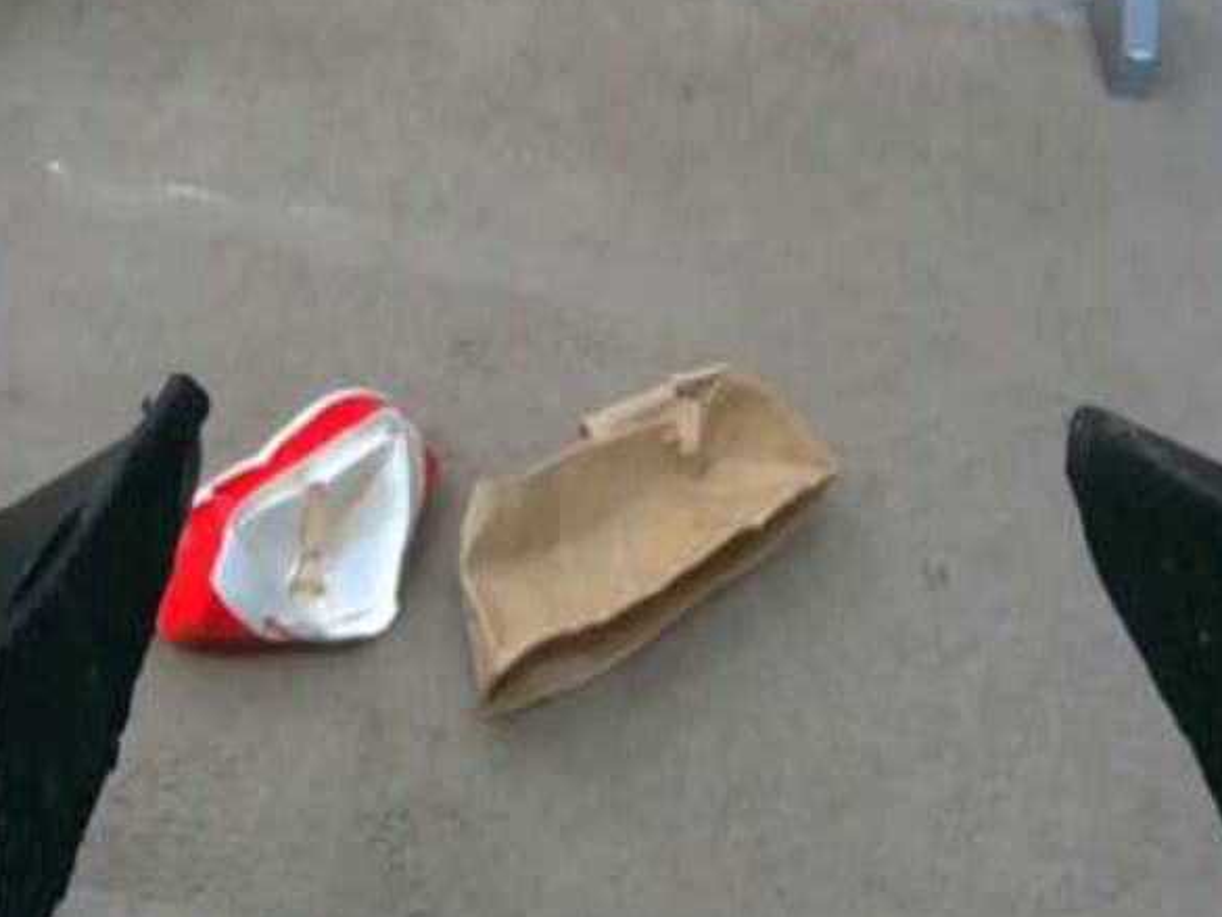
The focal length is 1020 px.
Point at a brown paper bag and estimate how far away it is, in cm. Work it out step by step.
Pixel: (592, 548)
Endpoints: (468, 620), (799, 420)
Apparent size = sqrt((799 - 468)^2 + (620 - 420)^2) = 387 px
Actual size ≈ 19.3 cm
Distance from the camera = focal length * actual size / apparent size = 1020 * 19.3 / 387 = 50.9 cm
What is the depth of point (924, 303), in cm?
68.8
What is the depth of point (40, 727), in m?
0.088
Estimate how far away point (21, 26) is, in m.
0.905
